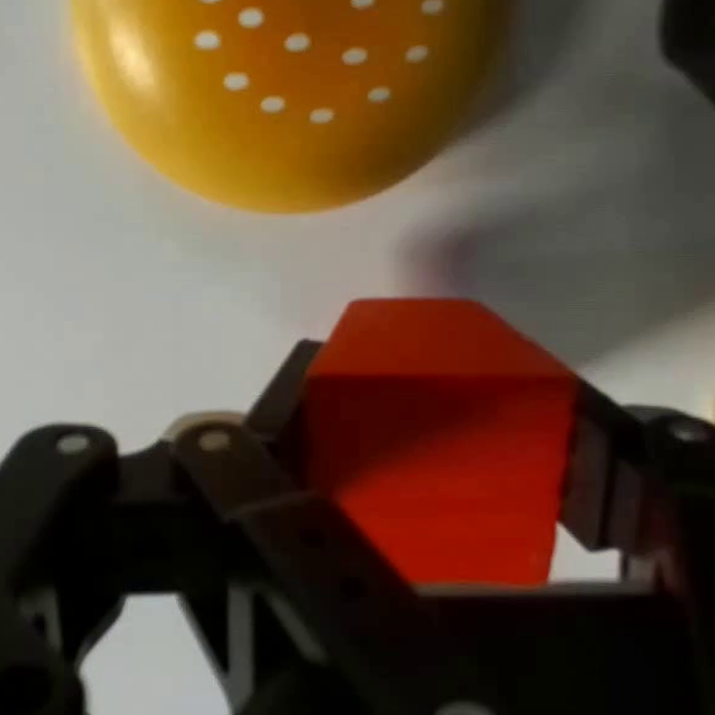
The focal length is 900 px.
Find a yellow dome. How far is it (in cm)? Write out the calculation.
Location: (289, 12)
Edge pixels: (70, 21), (508, 21)
Size in the image = 508 - 70 = 438 px
Actual size: about 6.9 cm
Depth = focal length * actual size / size in the image = 900 * 6.9 / 438 = 14.2 cm
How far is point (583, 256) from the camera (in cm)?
17.8
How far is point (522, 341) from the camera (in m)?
0.156
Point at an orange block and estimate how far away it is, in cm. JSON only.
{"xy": [438, 506], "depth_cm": 14.8}
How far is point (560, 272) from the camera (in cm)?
18.0
